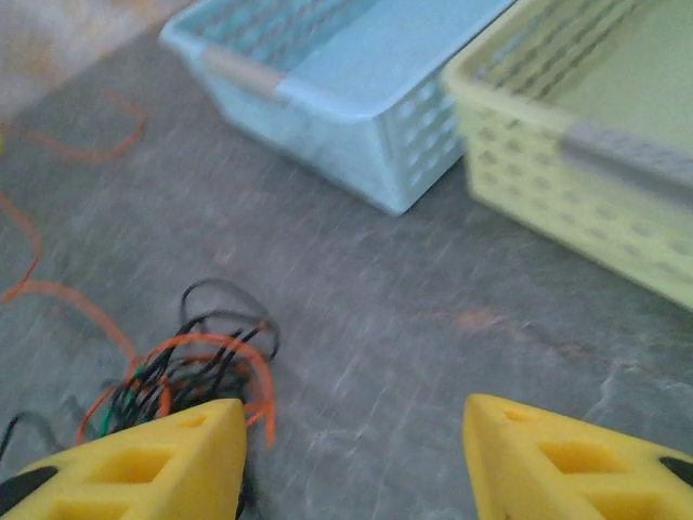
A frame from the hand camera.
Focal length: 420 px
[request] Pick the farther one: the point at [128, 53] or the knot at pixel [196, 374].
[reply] the point at [128, 53]
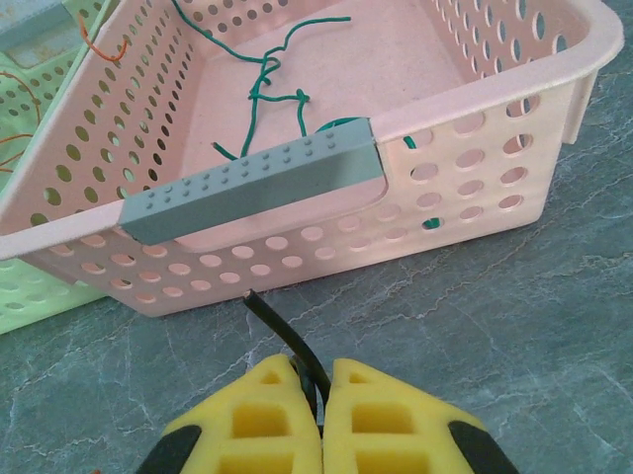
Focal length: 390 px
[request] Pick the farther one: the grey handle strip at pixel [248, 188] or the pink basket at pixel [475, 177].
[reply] the pink basket
